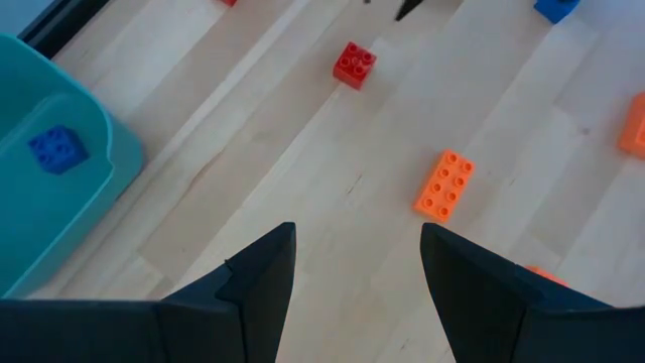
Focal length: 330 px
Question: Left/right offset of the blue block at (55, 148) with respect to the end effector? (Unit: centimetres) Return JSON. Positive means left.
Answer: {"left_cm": 24.8}

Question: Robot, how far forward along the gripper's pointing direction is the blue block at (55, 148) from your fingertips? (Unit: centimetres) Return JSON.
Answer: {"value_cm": 18.1}

